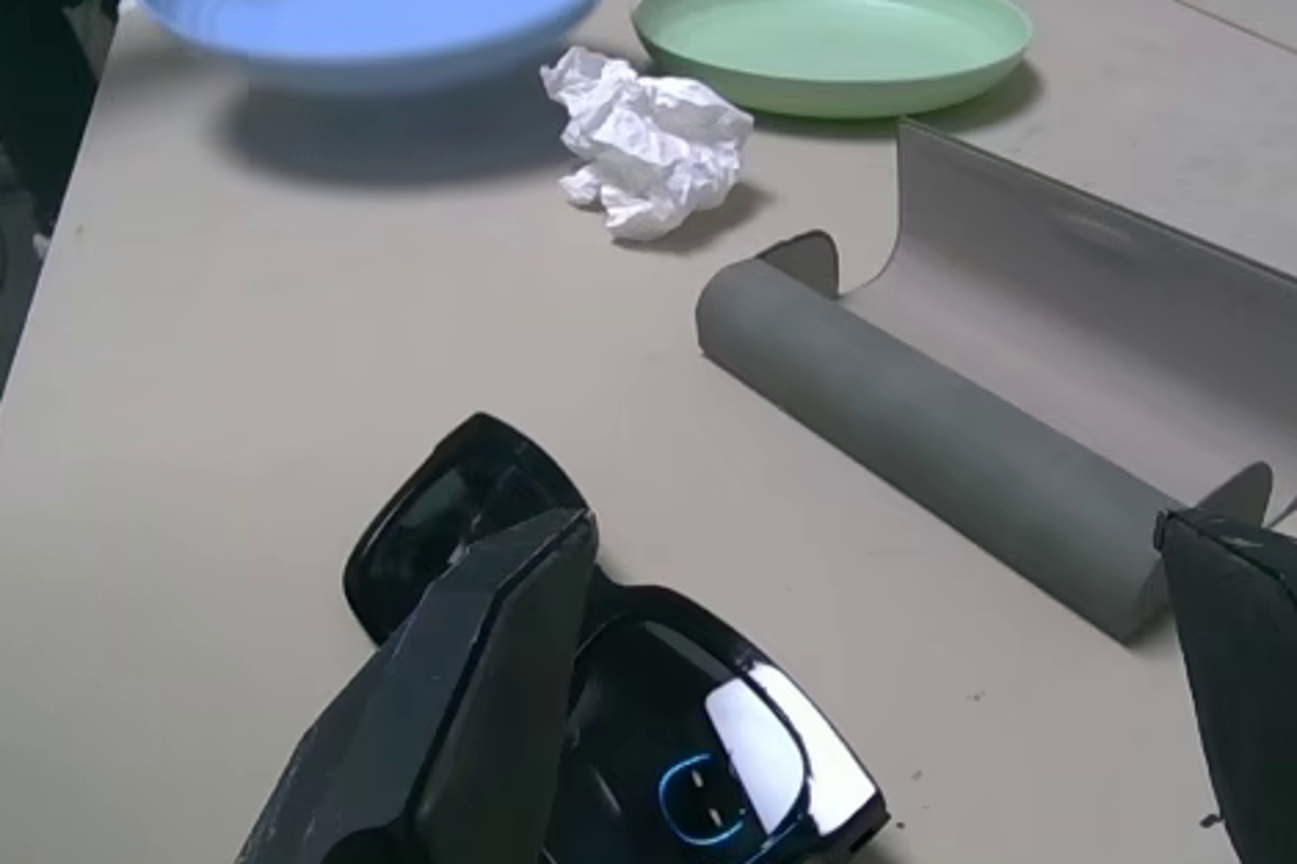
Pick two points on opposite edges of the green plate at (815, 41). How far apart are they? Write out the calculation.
Actual size ≈ 18.2 cm
Edges: (644, 41), (1027, 41)
Size in the image = 1027 - 644 = 383 px
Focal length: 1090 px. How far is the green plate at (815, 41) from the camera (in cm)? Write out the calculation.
Distance = focal length · actual size / size in the image = 1090 · 18.2 / 383 = 51.8 cm
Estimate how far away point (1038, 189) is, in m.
0.30
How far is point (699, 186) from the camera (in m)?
0.37
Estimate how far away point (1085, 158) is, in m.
0.45
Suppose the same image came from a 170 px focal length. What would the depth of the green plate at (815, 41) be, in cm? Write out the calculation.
Distance = focal length · actual size / size in the image = 170 · 18.2 / 383 = 8.1 cm
